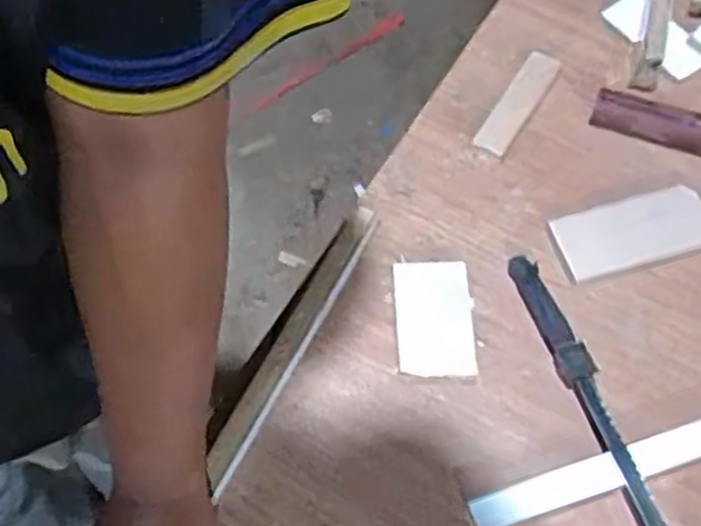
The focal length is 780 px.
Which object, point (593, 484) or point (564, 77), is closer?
point (593, 484)

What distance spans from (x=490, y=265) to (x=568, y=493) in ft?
0.602

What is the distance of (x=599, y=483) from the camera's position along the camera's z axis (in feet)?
1.692

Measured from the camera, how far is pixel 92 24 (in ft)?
0.935

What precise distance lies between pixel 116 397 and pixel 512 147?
0.393 m

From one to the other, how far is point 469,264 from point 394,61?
1007 mm

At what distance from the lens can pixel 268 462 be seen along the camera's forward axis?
20.73 inches

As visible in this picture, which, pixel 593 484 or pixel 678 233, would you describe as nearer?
pixel 593 484

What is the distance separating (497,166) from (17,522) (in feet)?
1.736

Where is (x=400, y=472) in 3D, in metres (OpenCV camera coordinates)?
(0.034, 0.146, 0.527)

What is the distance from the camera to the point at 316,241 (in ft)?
4.870

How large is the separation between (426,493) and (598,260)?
0.759ft

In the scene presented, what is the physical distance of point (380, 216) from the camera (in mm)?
634

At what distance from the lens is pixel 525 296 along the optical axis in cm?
59.3

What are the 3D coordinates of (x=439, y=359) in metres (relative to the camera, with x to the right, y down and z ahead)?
(0.063, 0.070, 0.559)

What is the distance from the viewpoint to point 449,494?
1.703 feet

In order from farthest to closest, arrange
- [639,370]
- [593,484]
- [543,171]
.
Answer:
1. [543,171]
2. [639,370]
3. [593,484]

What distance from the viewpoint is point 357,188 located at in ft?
4.847

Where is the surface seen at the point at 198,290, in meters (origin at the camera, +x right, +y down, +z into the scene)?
(-0.076, 0.014, 0.383)

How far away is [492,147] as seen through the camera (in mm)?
644

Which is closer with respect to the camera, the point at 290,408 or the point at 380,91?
the point at 290,408

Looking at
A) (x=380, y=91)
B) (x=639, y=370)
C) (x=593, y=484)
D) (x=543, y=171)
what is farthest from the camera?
(x=380, y=91)

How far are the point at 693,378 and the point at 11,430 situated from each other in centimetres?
46.4
